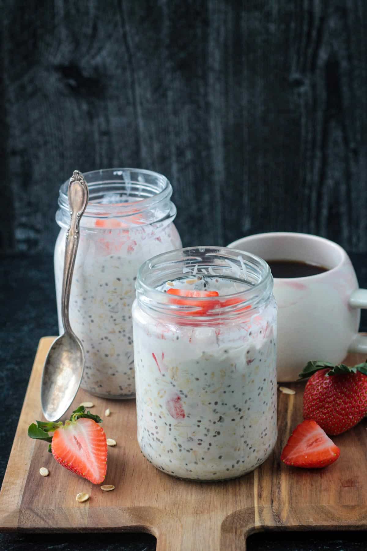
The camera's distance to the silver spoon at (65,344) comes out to 664 mm.
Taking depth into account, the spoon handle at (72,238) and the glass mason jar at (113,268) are 29 mm apart.
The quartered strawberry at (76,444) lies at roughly 602 mm from the camera.
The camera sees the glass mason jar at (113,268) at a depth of 639 mm.
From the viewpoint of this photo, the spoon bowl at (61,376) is 667 mm away.
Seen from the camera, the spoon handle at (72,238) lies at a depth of 636 mm.
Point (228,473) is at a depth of 593 mm.
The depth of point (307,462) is 600 mm.
